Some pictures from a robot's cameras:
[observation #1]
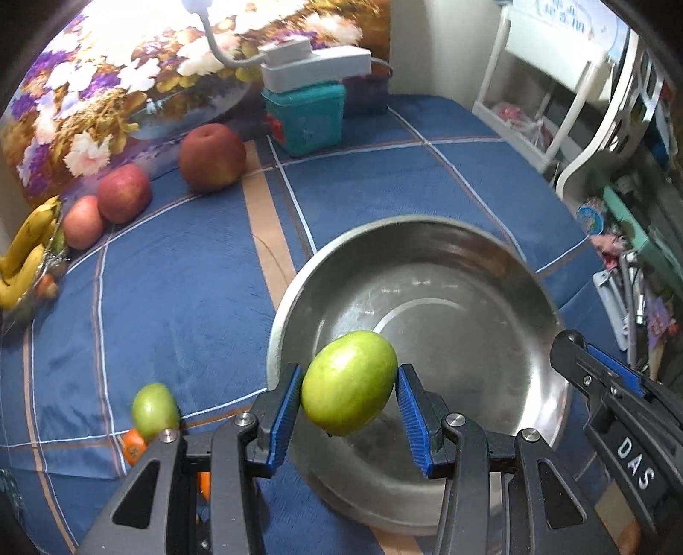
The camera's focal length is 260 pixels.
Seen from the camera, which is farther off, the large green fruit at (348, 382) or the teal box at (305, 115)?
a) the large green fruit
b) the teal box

b

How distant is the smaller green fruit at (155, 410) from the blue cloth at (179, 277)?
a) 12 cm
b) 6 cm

a

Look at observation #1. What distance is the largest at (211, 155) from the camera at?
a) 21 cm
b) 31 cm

a

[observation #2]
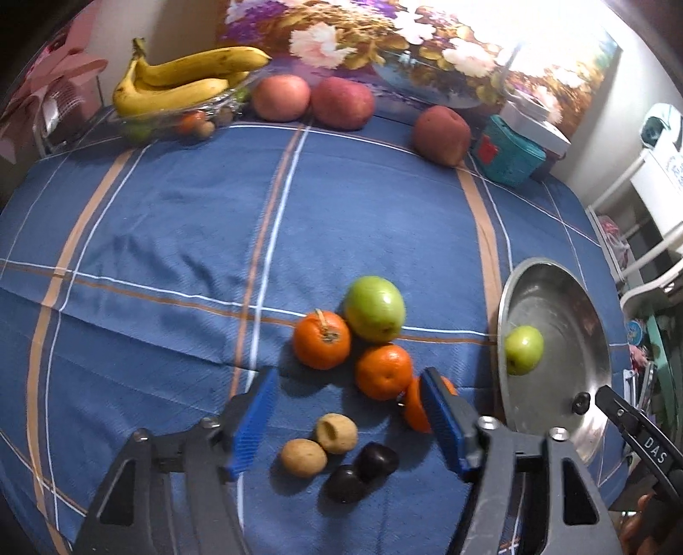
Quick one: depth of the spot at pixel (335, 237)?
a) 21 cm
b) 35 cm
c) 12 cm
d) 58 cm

a

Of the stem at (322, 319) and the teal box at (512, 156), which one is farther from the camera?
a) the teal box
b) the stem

a

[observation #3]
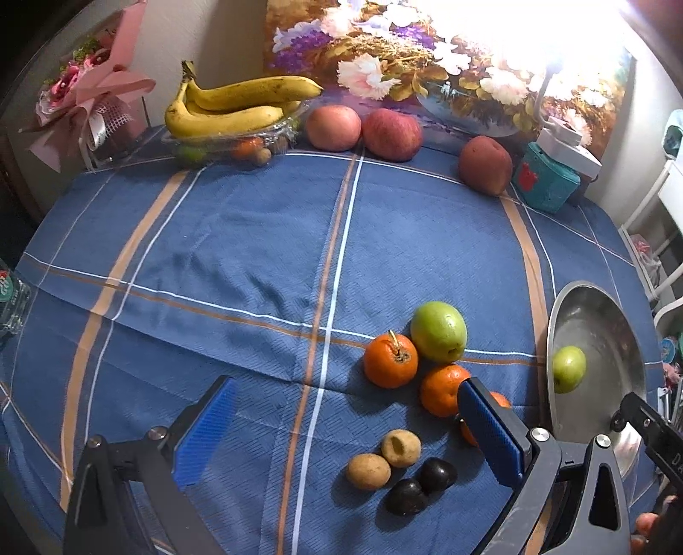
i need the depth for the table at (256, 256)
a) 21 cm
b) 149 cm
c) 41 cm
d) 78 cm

a

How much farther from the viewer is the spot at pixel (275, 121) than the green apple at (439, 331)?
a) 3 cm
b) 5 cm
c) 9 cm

c

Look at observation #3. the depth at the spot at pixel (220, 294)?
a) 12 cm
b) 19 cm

b

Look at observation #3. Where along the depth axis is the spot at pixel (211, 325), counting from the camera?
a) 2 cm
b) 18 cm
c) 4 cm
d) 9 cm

b

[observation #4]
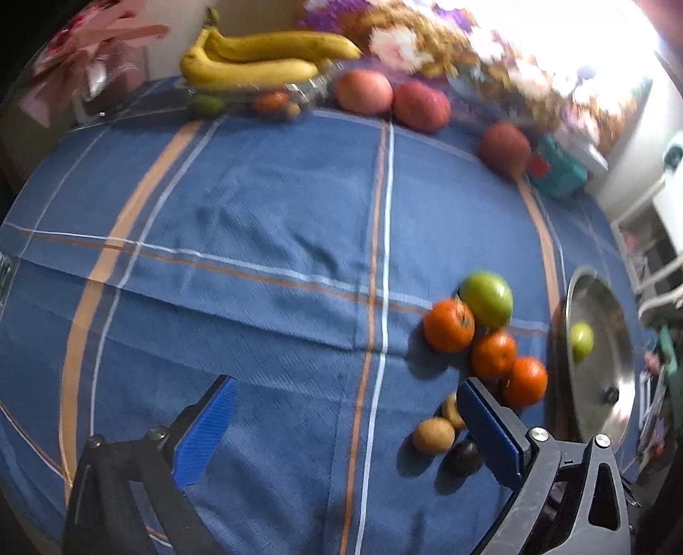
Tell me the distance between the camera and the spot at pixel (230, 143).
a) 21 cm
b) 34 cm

a

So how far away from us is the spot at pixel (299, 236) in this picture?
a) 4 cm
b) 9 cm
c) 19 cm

c

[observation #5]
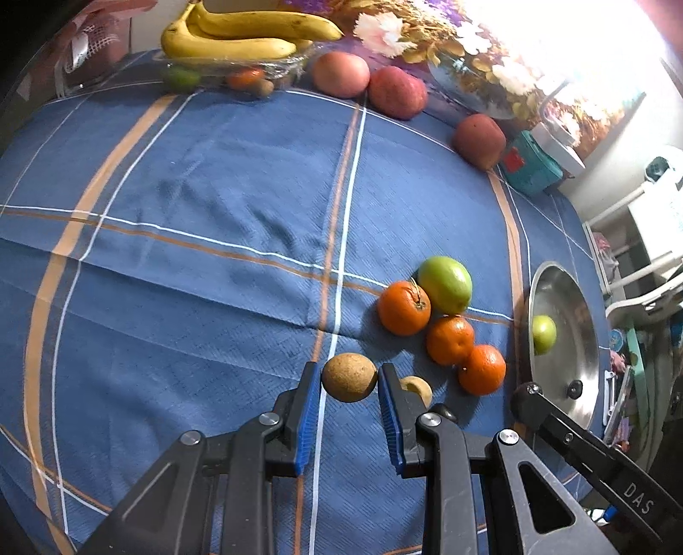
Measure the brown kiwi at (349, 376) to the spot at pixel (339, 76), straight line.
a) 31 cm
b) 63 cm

a

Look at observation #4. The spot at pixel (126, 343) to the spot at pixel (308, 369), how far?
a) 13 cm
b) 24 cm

a

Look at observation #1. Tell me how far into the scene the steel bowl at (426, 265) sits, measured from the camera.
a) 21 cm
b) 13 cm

a

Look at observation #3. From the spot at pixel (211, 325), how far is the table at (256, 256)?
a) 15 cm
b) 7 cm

b

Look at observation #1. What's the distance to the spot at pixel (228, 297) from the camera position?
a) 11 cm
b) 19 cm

b

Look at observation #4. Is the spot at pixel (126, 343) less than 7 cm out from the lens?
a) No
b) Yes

a

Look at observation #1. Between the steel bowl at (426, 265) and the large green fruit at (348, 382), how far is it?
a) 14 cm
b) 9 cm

a

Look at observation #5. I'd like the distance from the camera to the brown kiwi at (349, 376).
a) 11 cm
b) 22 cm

a

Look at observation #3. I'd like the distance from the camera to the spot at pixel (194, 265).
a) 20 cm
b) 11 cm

a

